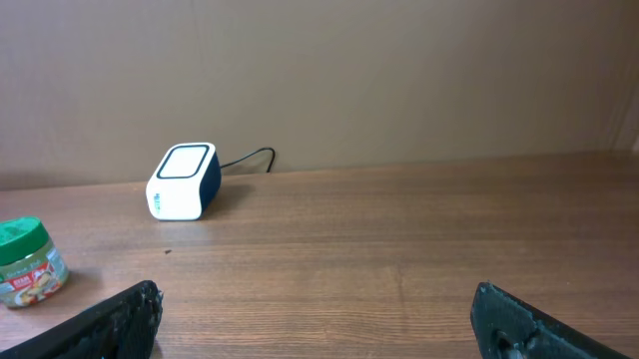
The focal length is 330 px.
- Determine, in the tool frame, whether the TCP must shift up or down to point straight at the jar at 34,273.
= down
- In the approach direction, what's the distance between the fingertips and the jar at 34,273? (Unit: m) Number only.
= 0.206
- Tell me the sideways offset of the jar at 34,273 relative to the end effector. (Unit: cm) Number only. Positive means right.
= -31.5
